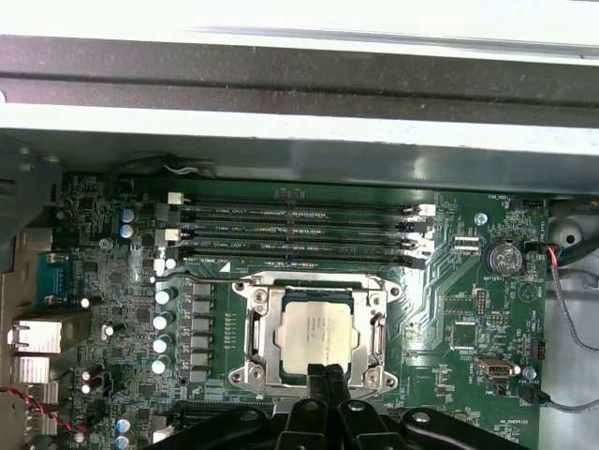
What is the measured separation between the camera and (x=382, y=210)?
0.224 m

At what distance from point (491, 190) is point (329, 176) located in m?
0.100

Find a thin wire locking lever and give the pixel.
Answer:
(197,279)

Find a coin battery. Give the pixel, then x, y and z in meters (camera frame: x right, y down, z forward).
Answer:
(502, 255), at (0.124, 0.015, 0.224)

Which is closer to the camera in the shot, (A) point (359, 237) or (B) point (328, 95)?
(B) point (328, 95)

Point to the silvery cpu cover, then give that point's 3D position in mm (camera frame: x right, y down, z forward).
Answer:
[265,302], at (-20, 43, 221)

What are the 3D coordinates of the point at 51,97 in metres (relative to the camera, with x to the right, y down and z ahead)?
(-0.051, -0.027, 0.075)

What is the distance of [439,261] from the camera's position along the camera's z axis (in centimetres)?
22.9

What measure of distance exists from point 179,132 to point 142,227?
6.46 inches

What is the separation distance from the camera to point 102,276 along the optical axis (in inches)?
8.79

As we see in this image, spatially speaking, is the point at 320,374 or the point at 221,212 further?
the point at 221,212

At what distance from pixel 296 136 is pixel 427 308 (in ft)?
0.605

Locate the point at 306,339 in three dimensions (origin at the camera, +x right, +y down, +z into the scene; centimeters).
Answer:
(0.5, 6.4, 21.8)

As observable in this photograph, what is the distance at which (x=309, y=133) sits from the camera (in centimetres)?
7.7

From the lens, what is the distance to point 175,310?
0.224 meters

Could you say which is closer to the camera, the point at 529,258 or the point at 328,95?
the point at 328,95

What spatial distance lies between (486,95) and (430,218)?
157mm

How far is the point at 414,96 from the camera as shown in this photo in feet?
0.253

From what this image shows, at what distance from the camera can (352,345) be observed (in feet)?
0.723

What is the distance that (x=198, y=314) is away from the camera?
22.2cm
